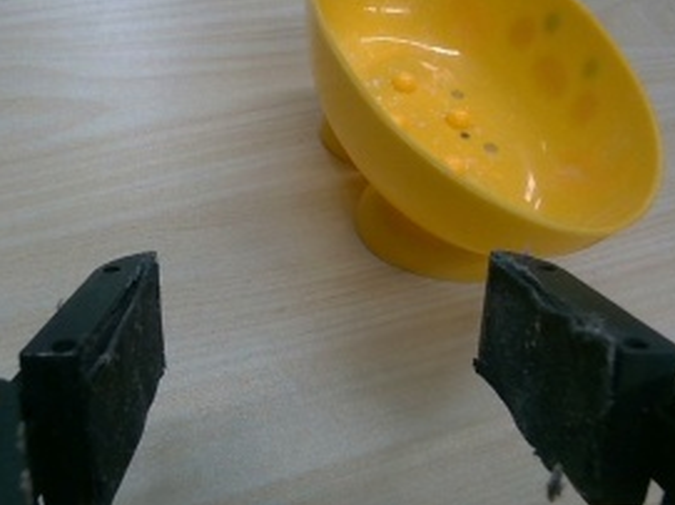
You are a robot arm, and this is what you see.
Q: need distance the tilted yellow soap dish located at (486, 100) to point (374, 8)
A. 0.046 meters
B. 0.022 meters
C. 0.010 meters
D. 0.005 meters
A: A. 0.046 meters
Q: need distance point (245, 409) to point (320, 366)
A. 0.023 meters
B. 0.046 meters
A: A. 0.023 meters
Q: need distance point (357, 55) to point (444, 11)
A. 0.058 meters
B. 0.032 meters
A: B. 0.032 meters
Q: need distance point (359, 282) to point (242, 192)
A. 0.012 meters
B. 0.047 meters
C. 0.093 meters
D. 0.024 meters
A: B. 0.047 meters
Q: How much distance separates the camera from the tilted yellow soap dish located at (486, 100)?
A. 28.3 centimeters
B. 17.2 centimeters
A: B. 17.2 centimeters
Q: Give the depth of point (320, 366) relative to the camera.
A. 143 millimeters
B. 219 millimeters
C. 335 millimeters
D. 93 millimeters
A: A. 143 millimeters
